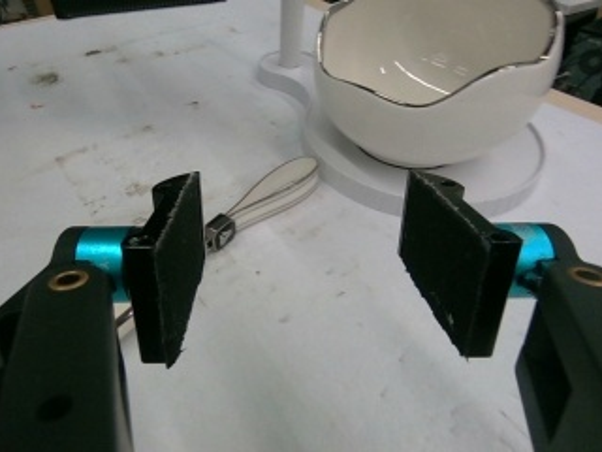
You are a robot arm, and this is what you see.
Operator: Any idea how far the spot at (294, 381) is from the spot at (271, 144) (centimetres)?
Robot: 18.3
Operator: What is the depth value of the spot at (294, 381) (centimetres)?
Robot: 17.5
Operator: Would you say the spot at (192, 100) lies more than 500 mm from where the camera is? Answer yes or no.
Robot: no
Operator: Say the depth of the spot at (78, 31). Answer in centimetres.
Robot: 46.1
